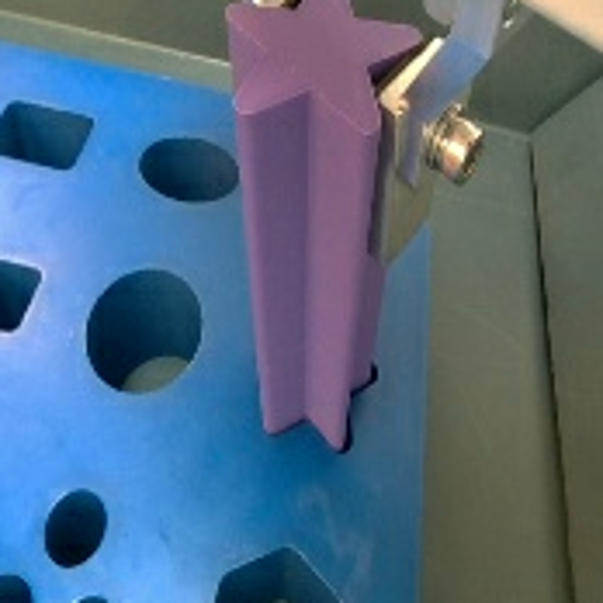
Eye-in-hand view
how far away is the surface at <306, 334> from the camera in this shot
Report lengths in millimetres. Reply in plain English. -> The camera sees the surface at <306, 334> at a depth of 161 mm.
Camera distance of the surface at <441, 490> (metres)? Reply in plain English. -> The estimated depth of the surface at <441, 490> from the camera is 0.242 m.
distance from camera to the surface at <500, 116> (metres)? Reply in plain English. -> From the lens, the surface at <500, 116> is about 0.352 m away.
